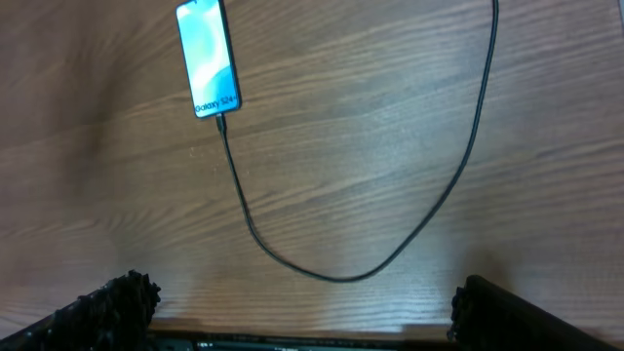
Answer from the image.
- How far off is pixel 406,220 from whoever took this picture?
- I'd estimate 0.364 m.
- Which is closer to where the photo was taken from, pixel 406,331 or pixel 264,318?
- Pixel 406,331 is closest.
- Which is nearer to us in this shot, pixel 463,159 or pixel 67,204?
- Pixel 463,159 sits closer.
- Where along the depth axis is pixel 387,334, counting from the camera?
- Its depth is about 0.371 m.
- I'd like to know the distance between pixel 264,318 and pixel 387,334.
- Somewhere around 0.177 m.
